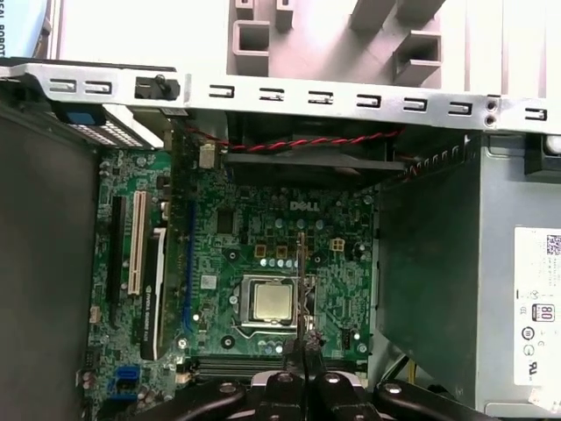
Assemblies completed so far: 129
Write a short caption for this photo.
A robot gripper reaches into an open desktop computer above its green motherboard.
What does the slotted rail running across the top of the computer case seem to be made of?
Bare, silvery metal
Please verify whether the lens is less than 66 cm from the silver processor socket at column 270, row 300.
Yep.
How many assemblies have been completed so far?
129 assemblies
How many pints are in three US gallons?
24 pints
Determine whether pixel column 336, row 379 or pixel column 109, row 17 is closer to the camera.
pixel column 336, row 379
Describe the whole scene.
The view looks down into an open computer case with a green motherboard, a processor in its socket and a few expansion slots or cards on the left. A power supply with a white label sits on the right, and a dark gripper reaches in from the bottom. Some grey block-like parts lie on a pale surface beyond the case.
